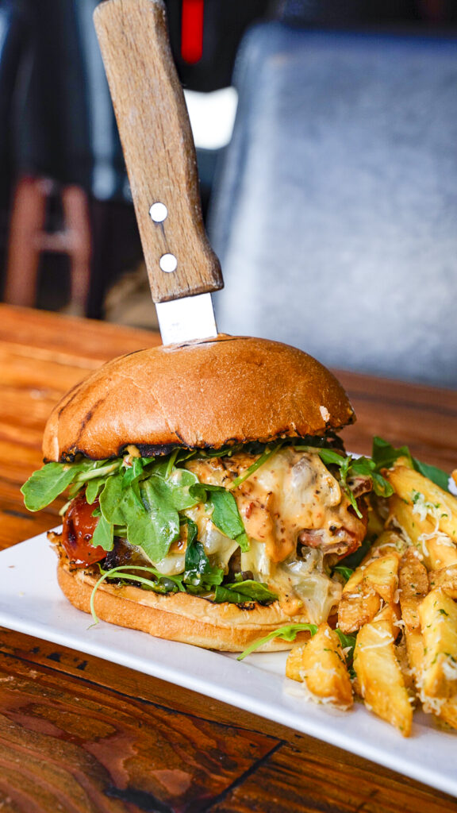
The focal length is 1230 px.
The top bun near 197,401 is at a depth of 46.2 cm.
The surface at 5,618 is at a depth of 44.7 cm.
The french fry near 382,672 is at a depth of 40.8 cm.
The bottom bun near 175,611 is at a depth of 46.3 cm.
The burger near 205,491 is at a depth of 47.3 cm.
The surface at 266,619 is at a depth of 46.6 cm.
